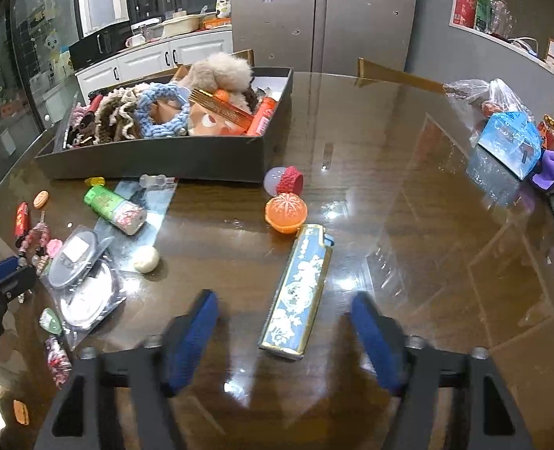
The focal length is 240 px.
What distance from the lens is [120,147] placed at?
0.545 ft

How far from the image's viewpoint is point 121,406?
0.274 feet

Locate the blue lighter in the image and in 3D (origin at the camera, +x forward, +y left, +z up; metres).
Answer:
(298, 292), at (0.118, -0.011, -0.034)

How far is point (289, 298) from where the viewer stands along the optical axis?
11.6cm

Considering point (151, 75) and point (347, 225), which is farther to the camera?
point (151, 75)

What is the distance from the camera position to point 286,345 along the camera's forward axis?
101 millimetres

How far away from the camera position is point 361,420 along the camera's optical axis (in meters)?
0.085

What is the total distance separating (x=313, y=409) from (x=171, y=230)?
0.145 metres

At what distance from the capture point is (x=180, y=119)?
18.1cm

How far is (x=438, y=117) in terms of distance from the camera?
0.308 m

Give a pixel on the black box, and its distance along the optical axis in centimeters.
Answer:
(163, 164), 17.7 centimeters

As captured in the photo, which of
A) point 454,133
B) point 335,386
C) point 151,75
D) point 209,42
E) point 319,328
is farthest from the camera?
point 209,42

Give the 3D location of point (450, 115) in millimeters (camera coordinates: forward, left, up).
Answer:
(324, -317, 203)

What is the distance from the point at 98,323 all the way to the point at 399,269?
7.66 inches

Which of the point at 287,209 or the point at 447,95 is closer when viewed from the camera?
the point at 287,209

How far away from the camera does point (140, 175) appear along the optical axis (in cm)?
19.0

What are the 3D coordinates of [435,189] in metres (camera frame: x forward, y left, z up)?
(0.190, -0.149, 0.035)

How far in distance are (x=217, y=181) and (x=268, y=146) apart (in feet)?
0.173

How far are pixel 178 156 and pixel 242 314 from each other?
125 millimetres
